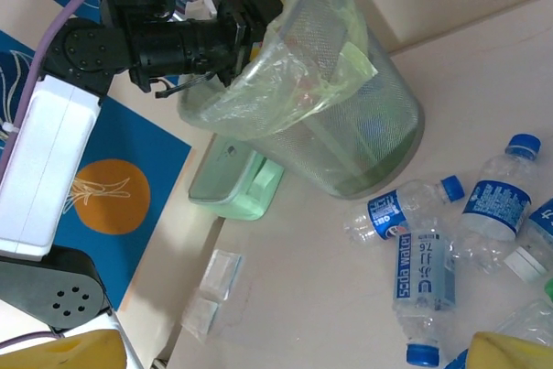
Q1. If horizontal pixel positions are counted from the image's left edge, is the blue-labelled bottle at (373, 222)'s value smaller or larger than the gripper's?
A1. larger

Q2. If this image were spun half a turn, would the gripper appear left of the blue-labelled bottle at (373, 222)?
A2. no

